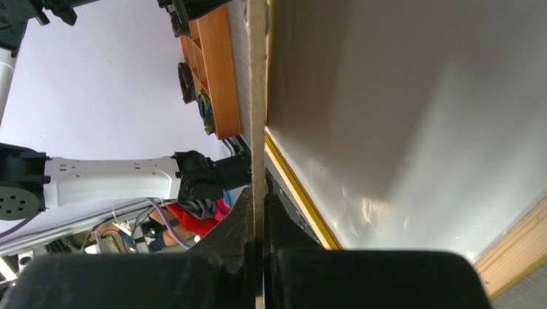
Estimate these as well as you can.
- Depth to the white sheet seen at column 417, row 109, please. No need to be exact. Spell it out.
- two hundred millimetres
